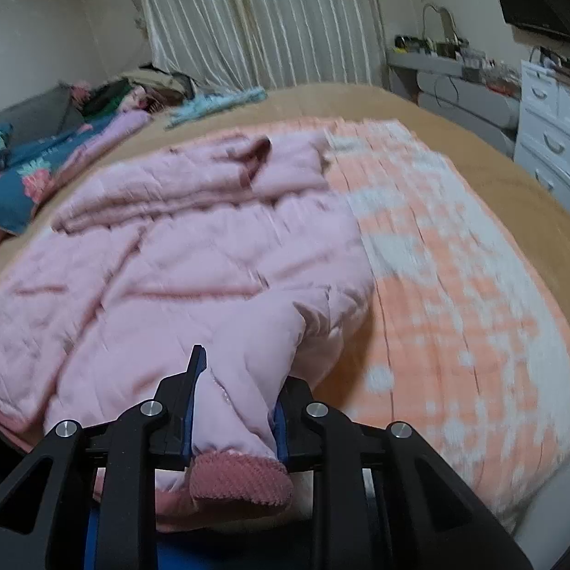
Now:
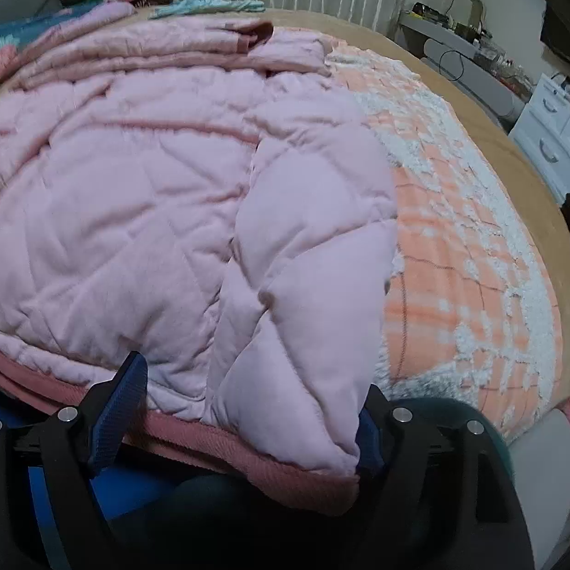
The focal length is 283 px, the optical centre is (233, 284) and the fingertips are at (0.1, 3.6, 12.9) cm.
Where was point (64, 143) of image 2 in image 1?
[115, 309]
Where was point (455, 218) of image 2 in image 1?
[453, 308]
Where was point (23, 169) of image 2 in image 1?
[86, 331]
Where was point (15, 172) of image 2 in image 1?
[80, 333]
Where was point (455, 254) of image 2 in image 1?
[447, 352]
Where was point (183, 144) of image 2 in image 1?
[205, 316]
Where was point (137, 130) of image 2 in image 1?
[170, 299]
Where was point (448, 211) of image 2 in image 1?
[445, 305]
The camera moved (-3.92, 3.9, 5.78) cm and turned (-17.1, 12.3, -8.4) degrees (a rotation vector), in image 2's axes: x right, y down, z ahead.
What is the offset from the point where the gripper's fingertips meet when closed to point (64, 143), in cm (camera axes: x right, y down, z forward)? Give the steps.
Match in image 1: (115, 309)
Lens distortion: too large to triangulate
Estimated depth ~ 16.9 cm
Right of the camera ~ -13.1 cm
Down from the camera ~ -11.0 cm
Offset = (right, down, depth) - fingertips = (-13.1, -11.0, 16.9) - (0.1, 3.6, 12.9) = (-13.2, -14.6, 4.0) cm
Between the fingers? no
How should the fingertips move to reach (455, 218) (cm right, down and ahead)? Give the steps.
Match in image 1: (453, 308)
Lens distortion: too large to triangulate
Estimated depth ~ 18.1 cm
Right of the camera ~ 19.0 cm
Down from the camera ~ -5.7 cm
Offset = (right, down, depth) - fingertips = (19.0, -5.7, 18.1) - (0.1, 3.6, 12.9) = (18.9, -9.3, 5.2) cm
Between the fingers? no
